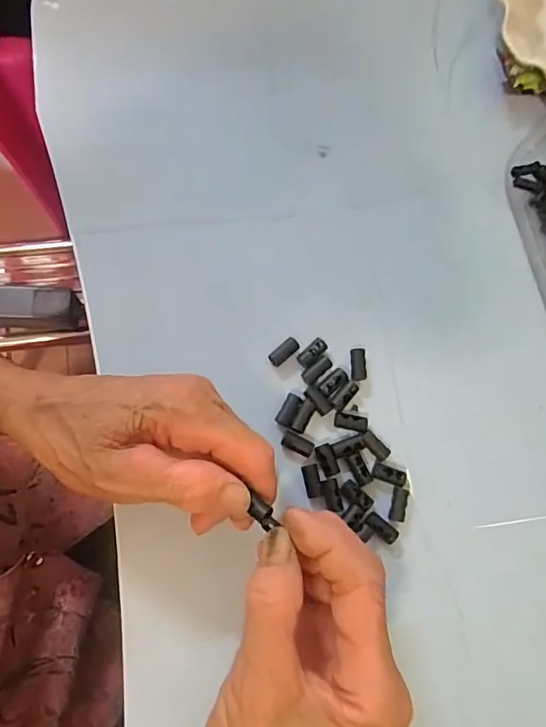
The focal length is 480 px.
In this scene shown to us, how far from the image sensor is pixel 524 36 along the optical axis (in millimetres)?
340

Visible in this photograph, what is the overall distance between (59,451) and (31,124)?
0.601 meters

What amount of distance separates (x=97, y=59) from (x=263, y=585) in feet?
1.158

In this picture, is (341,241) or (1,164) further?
(1,164)

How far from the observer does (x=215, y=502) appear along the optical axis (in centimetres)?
19.8

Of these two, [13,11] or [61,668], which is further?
[13,11]

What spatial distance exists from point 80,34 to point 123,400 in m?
0.278

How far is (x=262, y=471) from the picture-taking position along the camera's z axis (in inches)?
8.39

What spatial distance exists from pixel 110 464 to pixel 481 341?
0.334 metres

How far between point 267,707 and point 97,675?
0.235m

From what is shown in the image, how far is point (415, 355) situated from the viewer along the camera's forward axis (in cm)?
43.7

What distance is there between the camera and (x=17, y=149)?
26.45 inches

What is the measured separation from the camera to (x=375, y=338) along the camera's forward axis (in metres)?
0.443

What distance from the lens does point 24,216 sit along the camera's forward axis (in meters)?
1.167

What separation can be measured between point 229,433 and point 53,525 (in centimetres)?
23.0

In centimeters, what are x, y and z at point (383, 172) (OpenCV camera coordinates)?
(8.4, -14.5, 36.9)

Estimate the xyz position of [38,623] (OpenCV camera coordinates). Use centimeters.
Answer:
(-16.8, 18.6, 33.2)

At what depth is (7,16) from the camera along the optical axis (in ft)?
2.317

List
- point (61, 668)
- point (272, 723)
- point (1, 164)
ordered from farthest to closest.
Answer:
1. point (1, 164)
2. point (61, 668)
3. point (272, 723)

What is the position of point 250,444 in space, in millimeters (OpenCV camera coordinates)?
(-10, 36, 208)

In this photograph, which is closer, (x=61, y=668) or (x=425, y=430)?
(x=61, y=668)

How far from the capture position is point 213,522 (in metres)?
0.226

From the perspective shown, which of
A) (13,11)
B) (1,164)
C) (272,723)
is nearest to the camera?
(272,723)
